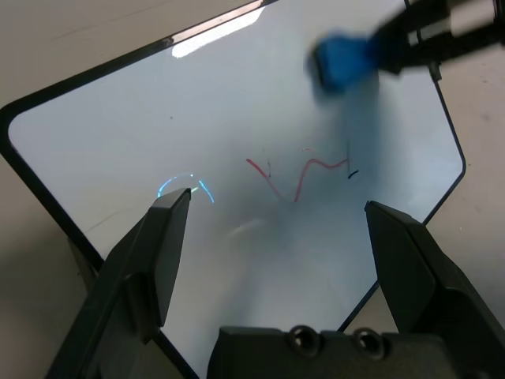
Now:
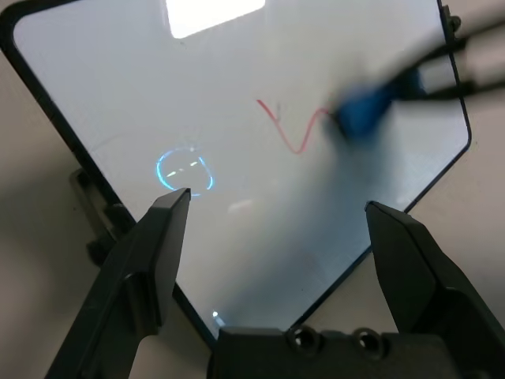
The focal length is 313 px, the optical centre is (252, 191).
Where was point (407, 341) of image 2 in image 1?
on the gripper
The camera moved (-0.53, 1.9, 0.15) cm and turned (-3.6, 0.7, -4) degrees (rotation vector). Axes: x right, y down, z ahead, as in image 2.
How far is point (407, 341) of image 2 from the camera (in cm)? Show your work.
Match in image 1: it moves with the camera, so can't triangulate
Depth by eye ≈ 6.0 cm
